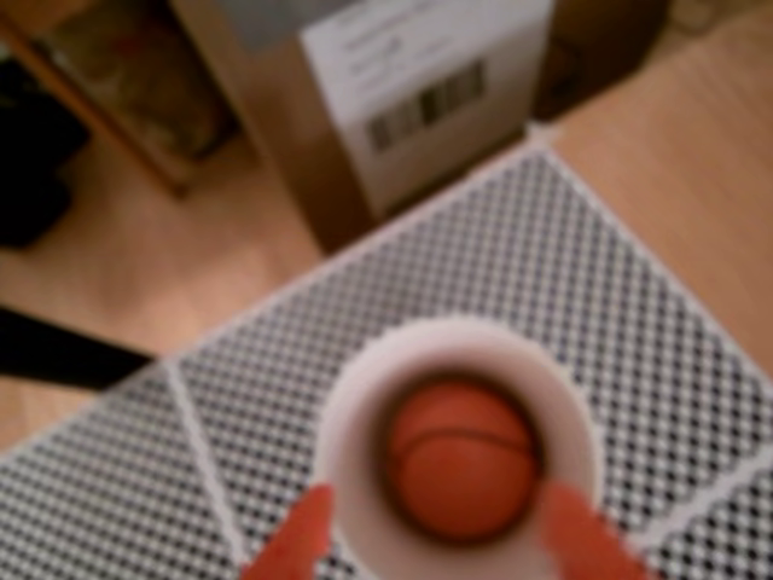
- I'm wondering whether the basketball is less wide than 3 cm.
[1] No [2] Yes
- 1
- what depth is the cup at
[1] 13.8 cm [2] 8.6 cm [3] 22.1 cm [4] 5.3 cm
- 1
